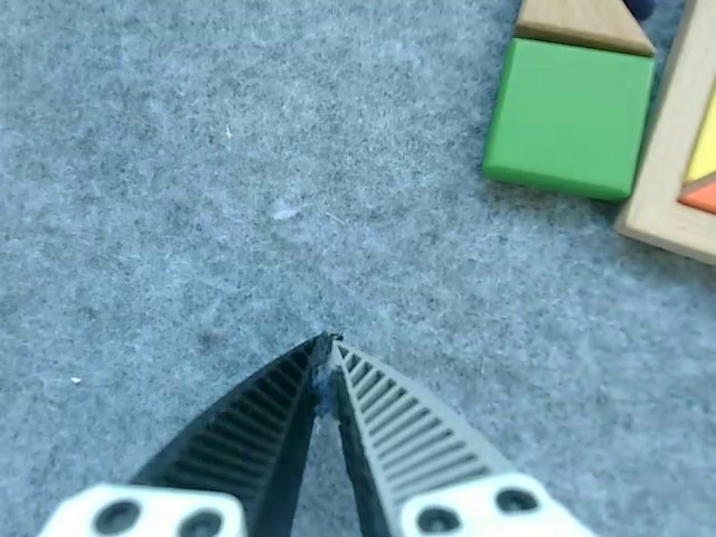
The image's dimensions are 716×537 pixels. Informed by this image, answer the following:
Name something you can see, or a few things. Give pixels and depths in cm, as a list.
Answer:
- green square (571, 118): 12.2 cm

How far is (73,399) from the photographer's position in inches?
5.47

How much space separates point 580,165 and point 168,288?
0.111m

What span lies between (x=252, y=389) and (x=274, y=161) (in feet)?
0.214

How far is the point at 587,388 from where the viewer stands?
124 millimetres

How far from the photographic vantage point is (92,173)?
14.5 centimetres

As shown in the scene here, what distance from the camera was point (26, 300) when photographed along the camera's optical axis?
0.471 ft

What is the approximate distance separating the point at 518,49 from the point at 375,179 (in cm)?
4.7

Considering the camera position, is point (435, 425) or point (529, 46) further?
point (529, 46)

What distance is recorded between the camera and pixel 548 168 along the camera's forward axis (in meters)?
0.121

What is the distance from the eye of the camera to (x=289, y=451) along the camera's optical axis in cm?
9.5

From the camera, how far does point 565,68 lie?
0.404 feet

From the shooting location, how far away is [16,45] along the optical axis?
15.2 cm

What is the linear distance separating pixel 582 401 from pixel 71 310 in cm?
13.7

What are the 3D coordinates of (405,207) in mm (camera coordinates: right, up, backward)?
(12, 16, -133)

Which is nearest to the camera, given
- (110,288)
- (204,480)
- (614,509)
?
(204,480)

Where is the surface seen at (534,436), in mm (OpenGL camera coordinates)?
(43, -41, -124)
